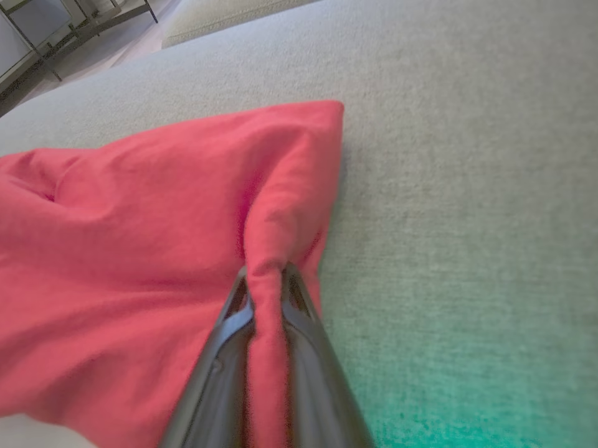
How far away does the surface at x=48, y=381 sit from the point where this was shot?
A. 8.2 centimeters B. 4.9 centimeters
A
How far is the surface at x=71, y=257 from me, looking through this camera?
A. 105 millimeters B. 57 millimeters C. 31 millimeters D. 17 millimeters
A
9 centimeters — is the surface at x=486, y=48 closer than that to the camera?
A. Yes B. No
B
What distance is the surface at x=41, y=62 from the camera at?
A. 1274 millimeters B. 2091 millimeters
B
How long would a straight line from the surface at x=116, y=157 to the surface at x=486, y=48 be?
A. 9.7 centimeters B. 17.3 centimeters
B
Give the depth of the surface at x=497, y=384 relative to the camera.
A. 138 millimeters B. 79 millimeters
B
